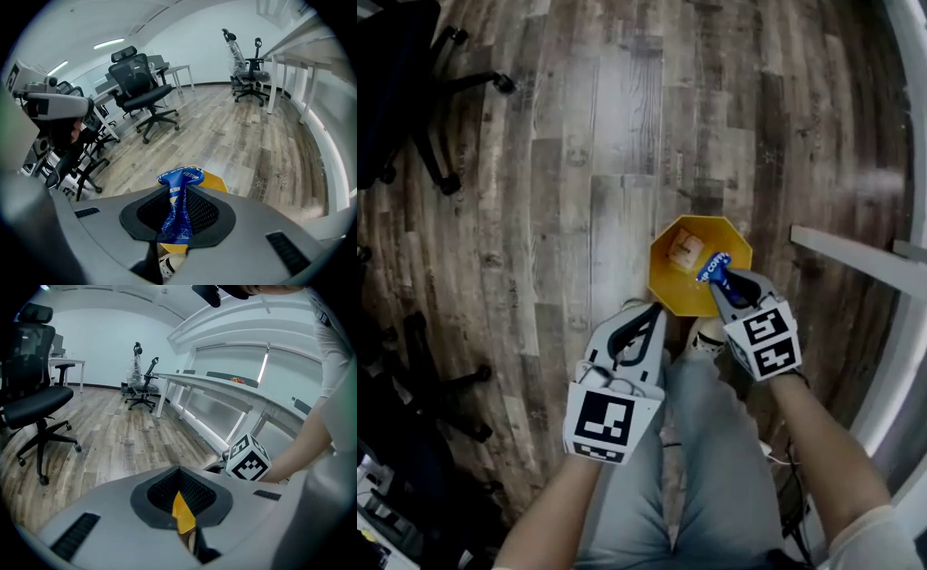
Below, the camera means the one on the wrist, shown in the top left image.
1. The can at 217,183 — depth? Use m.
0.214 m
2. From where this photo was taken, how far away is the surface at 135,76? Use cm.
82.6 cm
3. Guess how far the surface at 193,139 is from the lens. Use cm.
76.3 cm
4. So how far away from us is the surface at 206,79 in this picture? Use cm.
231.0 cm
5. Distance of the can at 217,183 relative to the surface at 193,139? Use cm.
57.3 cm
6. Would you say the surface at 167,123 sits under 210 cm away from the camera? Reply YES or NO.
YES
